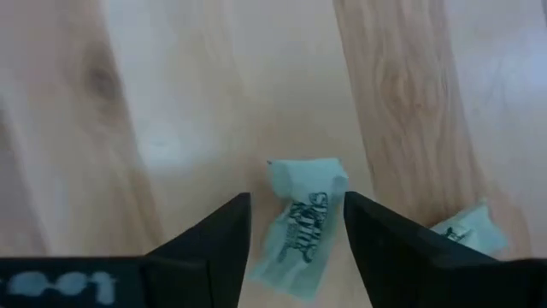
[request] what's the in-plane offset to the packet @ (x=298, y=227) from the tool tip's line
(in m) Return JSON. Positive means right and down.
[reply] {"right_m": -0.001, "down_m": 0.008}
